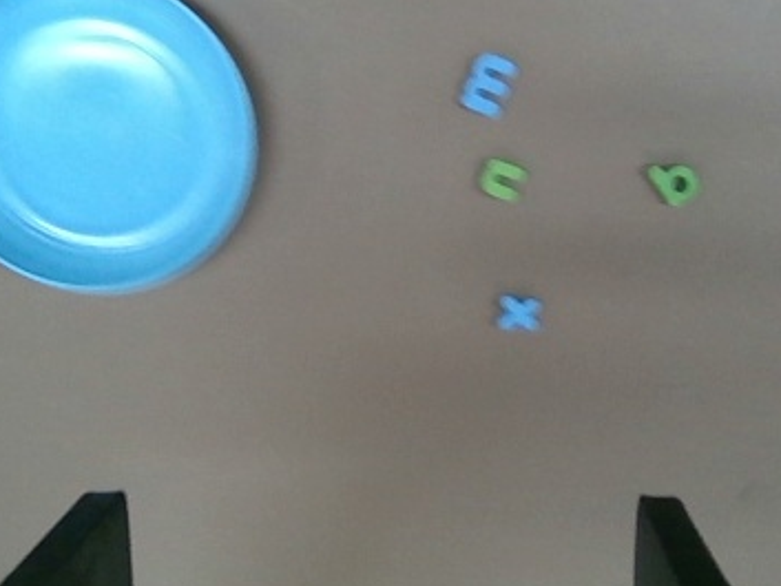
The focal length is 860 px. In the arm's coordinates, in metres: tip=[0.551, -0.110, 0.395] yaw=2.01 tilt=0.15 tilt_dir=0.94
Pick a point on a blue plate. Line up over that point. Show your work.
Blue plate: at (82, 120)
Going straight down, the gripper lands at: (375, 180)
Error right in the picture ≈ -0.180 m
Error up in the picture ≈ 0.045 m
Picture right, in the arm's axes = (cos(yaw), sin(yaw)) = (cos(2.01), sin(2.01)) = (-0.425, 0.905)
Picture up, in the arm's axes = (-sin(yaw), cos(yaw)) = (-0.905, -0.425)
Move = error right * picture right + error up * picture up = -0.180 * (-0.425, 0.905) + 0.045 * (-0.905, -0.425) = (0.036, -0.182) m
Goal = tip + move = (0.551, -0.110) + (0.036, -0.182) = (0.587, -0.292) m
Length of the move = sqrt(0.036^2 + (-0.182)^2) = 0.186 m
Lined up already (within 0.02 m)? 0.186 >= 0.02, so no
